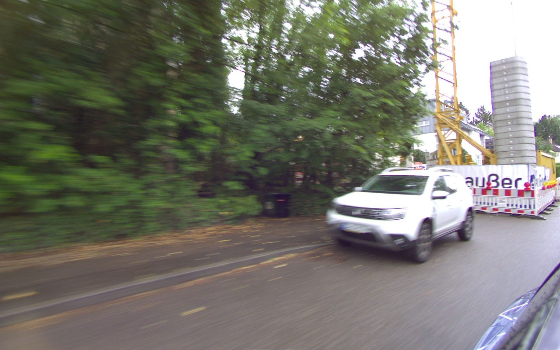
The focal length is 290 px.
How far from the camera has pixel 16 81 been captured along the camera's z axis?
4.58 m

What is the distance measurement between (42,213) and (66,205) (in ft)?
1.87

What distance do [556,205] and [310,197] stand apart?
13.5 m

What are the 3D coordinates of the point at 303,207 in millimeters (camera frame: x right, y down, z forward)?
(1005, 1286, 10681)

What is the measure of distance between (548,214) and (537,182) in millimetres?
1351

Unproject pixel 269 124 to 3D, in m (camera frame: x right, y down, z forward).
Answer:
(-0.21, -1.39, 8.95)

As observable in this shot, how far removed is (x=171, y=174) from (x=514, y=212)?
12.9 meters

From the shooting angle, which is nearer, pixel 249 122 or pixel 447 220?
pixel 447 220

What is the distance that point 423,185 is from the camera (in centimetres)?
566

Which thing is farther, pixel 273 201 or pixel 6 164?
pixel 273 201

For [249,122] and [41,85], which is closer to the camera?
[41,85]

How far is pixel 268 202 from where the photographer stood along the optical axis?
11488 millimetres

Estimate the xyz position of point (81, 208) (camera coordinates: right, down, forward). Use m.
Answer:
(-4.03, 0.73, 6.00)

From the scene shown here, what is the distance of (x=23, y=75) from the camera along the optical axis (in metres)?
5.34

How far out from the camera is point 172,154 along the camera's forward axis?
6453mm

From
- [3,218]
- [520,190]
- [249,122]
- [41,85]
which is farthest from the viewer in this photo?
[520,190]

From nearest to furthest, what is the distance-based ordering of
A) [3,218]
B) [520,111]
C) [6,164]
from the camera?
[3,218], [6,164], [520,111]

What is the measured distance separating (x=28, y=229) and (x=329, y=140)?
7.25 m

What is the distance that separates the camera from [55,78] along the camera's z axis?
4.77m

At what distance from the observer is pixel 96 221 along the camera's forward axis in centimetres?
596

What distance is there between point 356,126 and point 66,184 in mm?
7224

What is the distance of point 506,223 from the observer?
909 cm

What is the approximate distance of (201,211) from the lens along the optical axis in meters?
7.51
